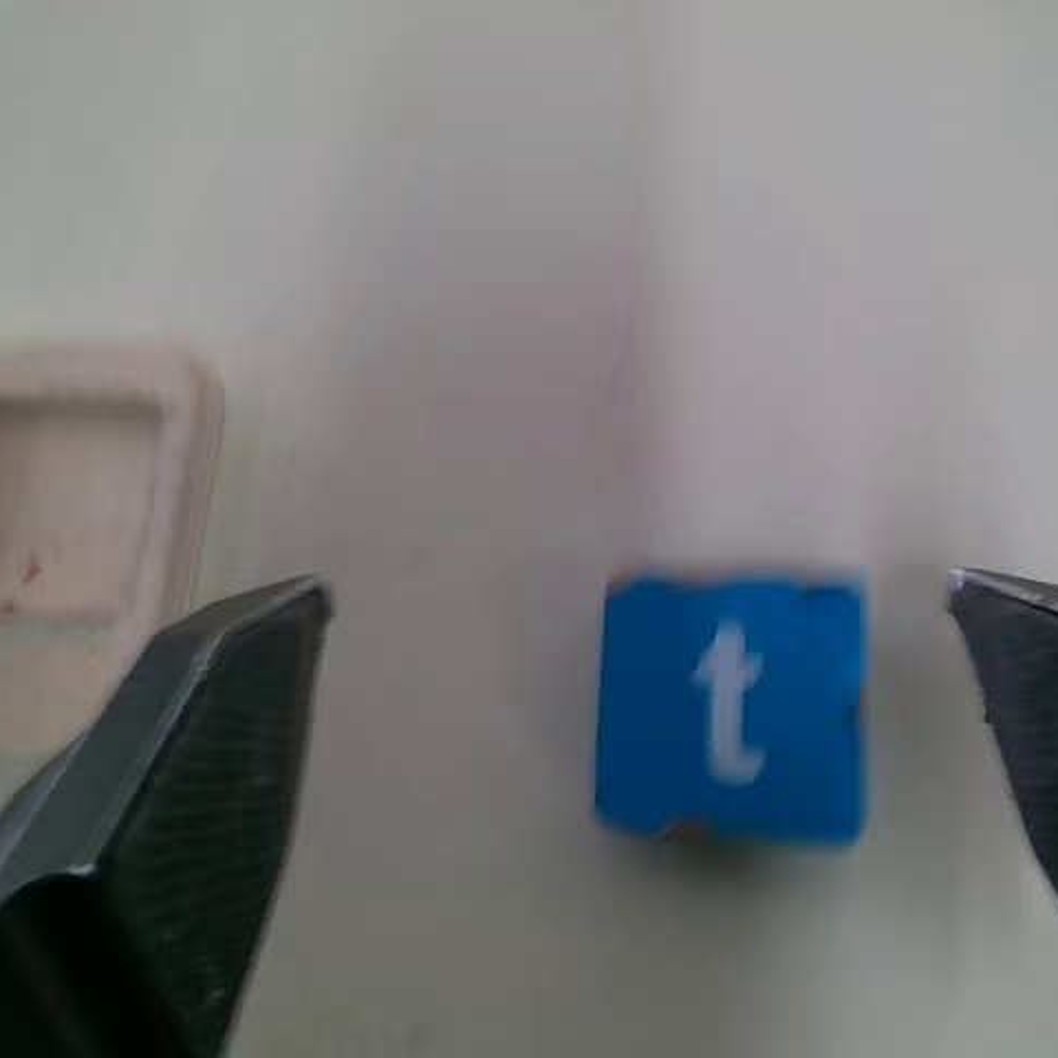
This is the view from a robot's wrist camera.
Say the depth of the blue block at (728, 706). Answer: Approximately 3.8 in.
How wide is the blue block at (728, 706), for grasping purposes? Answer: Approximately 1.1 in.
